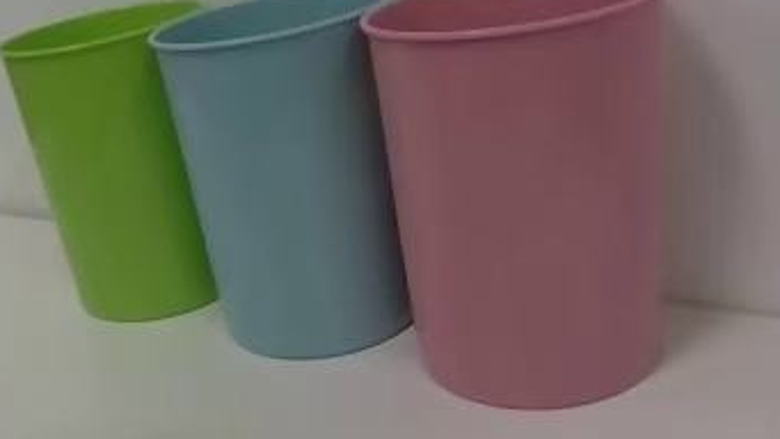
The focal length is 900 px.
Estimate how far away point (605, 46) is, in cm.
42.4
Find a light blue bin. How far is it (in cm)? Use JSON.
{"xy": [296, 174], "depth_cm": 54.5}
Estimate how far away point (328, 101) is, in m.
0.529
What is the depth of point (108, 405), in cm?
60.4
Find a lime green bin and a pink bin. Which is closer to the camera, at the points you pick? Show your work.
Lime green bin: at (110, 161), depth ≈ 64.3 cm
Pink bin: at (531, 184), depth ≈ 45.3 cm
Compare the depths: 45.3 < 64.3
Answer: pink bin
